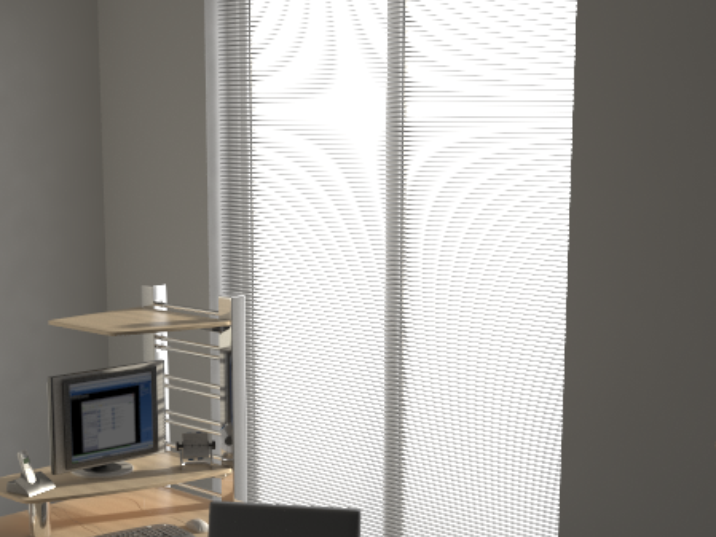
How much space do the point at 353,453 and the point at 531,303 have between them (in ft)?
4.33

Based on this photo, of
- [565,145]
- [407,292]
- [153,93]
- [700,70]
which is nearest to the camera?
[700,70]

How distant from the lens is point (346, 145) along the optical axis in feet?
20.8

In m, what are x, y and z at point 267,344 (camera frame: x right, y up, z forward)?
(-0.43, -0.36, 6.63)

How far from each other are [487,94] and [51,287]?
2.57 metres

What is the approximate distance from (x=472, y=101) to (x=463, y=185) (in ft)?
1.27

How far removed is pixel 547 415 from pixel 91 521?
6.14ft

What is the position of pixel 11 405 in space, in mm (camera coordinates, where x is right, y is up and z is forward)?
(-1726, -681, 6915)

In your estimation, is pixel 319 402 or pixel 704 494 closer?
pixel 704 494

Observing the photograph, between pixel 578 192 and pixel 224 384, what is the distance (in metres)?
1.52

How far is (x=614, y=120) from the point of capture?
523 centimetres

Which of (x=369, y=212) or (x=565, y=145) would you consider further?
(x=369, y=212)

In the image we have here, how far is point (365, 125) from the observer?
6.11 metres

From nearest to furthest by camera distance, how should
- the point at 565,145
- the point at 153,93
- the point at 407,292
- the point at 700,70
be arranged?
the point at 700,70
the point at 565,145
the point at 407,292
the point at 153,93

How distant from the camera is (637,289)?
523 cm

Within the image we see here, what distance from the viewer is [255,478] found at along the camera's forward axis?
22.3 feet

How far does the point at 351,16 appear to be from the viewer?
6258mm

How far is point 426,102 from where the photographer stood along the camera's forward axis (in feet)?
19.8

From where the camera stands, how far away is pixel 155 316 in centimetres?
552

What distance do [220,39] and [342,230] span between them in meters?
1.11

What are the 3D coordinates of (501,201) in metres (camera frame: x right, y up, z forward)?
(0.57, 0.26, 5.81)

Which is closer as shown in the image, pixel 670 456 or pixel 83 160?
pixel 670 456

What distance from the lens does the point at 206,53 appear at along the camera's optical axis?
6638mm
